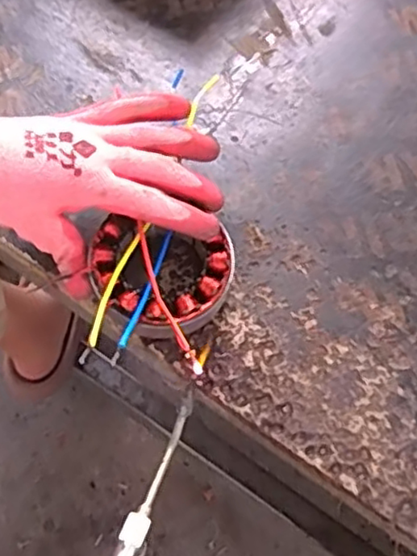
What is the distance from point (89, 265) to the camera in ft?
1.276

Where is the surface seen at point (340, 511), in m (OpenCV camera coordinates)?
(0.180, 0.316, 0.889)

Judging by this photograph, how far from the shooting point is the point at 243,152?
467 mm

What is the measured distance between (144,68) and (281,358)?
246 mm

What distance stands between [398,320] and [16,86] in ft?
1.052

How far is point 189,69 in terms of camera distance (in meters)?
0.492

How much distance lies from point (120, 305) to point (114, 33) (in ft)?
0.784

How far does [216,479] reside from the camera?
900mm

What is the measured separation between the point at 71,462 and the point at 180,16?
647 mm

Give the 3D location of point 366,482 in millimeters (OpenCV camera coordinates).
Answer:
(92, 118, 380)

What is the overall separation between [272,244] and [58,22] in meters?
0.248

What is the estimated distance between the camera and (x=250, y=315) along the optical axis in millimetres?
418

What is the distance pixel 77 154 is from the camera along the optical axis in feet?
1.194

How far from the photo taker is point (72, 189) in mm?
365

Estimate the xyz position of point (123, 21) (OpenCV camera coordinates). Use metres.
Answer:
(-0.067, -0.203, 0.506)

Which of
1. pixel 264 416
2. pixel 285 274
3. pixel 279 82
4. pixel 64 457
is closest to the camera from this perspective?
pixel 264 416

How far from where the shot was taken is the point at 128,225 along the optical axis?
0.404m

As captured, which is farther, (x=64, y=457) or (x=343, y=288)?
(x=64, y=457)

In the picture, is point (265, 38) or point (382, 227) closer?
point (382, 227)

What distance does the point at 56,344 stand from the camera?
2.494 ft

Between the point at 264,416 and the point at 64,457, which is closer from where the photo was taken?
the point at 264,416

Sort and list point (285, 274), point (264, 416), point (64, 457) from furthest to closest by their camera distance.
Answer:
point (64, 457), point (285, 274), point (264, 416)

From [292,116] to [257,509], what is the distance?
59.7cm
